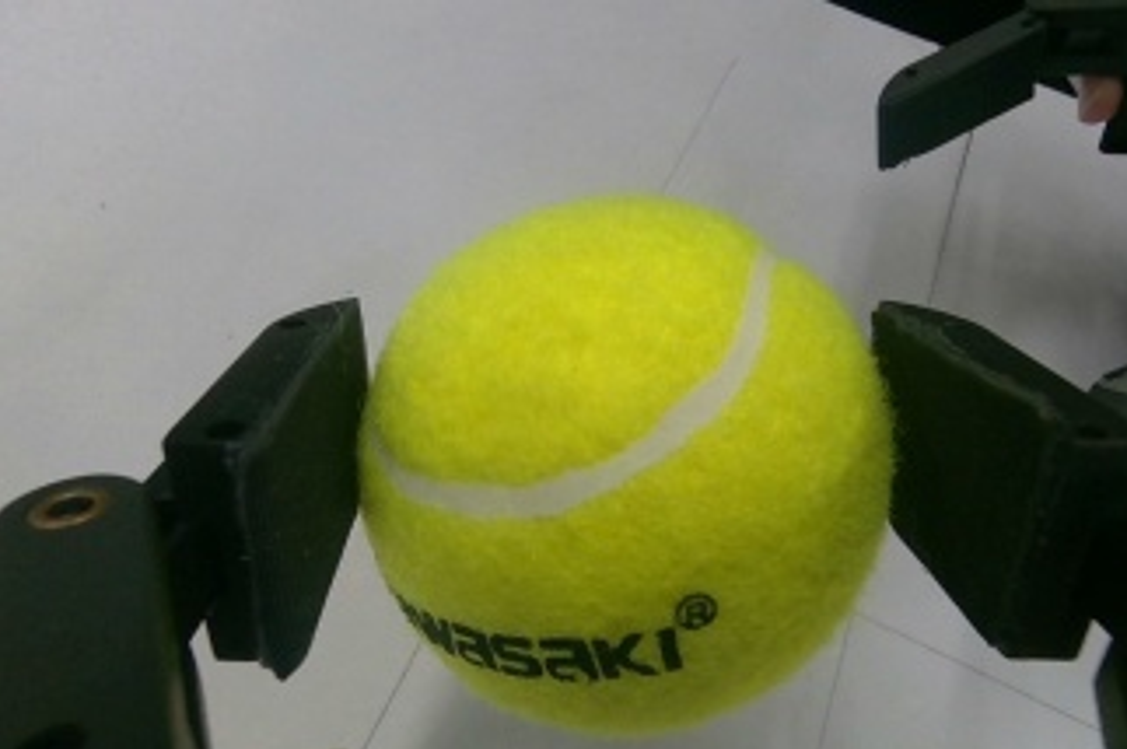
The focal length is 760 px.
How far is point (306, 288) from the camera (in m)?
0.210
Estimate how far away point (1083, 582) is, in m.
0.075
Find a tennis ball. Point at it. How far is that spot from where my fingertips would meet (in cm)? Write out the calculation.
Where the fingertips would meet: pixel (600, 387), depth ≈ 10.8 cm
Tennis ball: pixel (624, 428), depth ≈ 6.4 cm
Ahead = object depth − fingertip depth = 6.4 − 10.8 = -4.4 cm
Right of the fingertips ≈ 0.0 cm
Down from the fingertips ≈ 0.5 cm
Total distance = √(ahead² + right² + down²) = √((-4.4)² + 0.0² + 0.5²) = 4.4 cm
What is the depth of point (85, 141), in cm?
22.2
